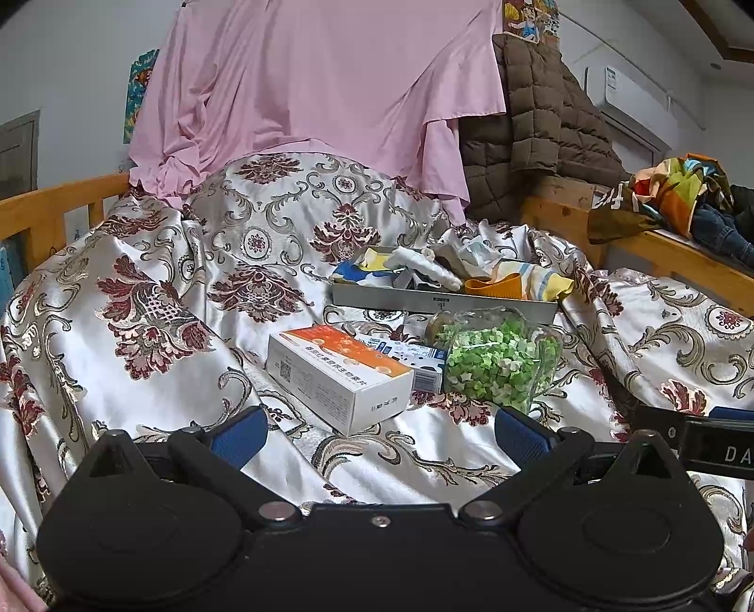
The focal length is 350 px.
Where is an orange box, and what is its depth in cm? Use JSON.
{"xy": [352, 385], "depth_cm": 27.0}
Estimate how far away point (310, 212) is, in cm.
72.2
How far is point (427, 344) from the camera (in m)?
0.419
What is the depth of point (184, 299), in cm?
37.0
